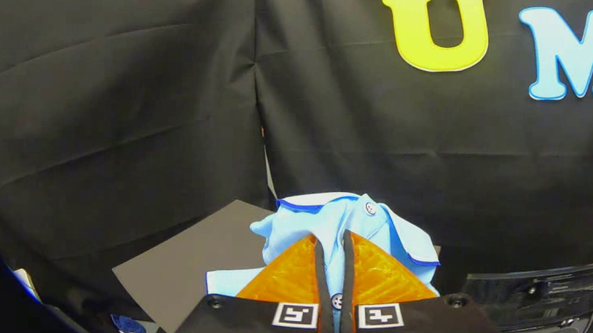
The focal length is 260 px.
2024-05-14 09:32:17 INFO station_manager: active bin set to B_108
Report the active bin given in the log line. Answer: The active bin is B_108.
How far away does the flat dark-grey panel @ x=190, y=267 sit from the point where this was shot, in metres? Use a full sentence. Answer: The estimated depth of the flat dark-grey panel @ x=190, y=267 from the camera is 0.342 meters.
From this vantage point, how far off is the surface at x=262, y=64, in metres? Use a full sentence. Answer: In camera coordinates, the surface at x=262, y=64 has a depth of 0.857 meters.
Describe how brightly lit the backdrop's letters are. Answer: Brightly and clearly lit
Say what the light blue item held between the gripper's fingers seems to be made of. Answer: Fabric
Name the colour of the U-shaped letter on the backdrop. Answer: Yellow
